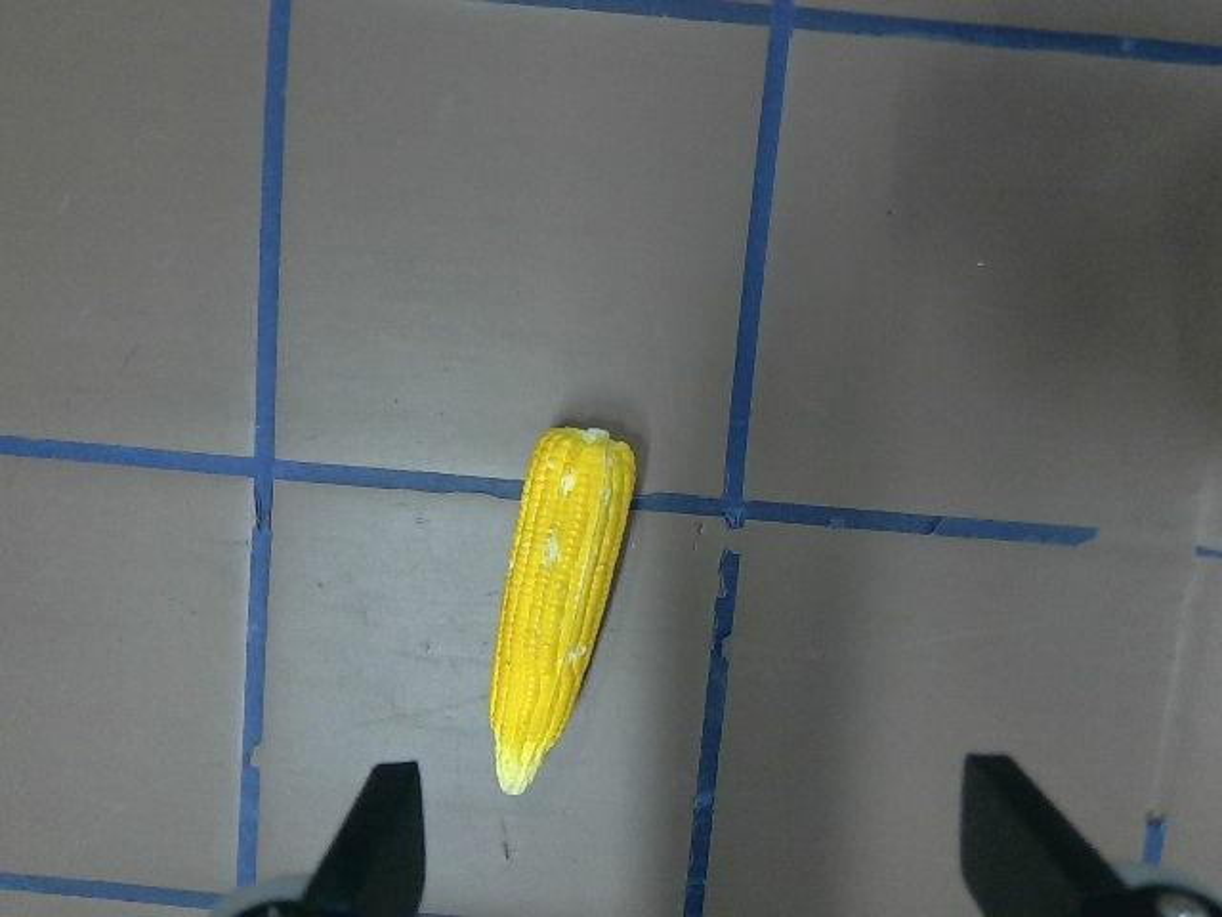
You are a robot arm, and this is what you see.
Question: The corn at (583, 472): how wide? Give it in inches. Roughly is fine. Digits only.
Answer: 2

